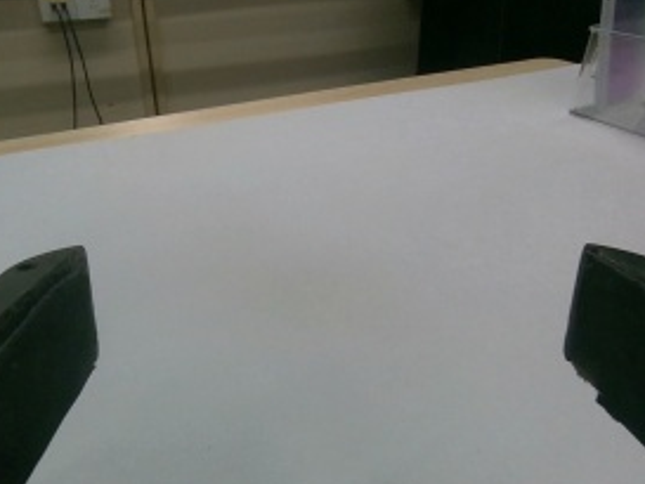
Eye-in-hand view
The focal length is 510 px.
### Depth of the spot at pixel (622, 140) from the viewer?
Close to 42.3 cm.

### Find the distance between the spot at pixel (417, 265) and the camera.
Close to 26.8 cm.

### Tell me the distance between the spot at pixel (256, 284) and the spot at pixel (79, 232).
About 11.2 cm.

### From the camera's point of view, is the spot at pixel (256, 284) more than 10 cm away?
Yes

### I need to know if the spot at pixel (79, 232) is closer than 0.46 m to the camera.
Yes

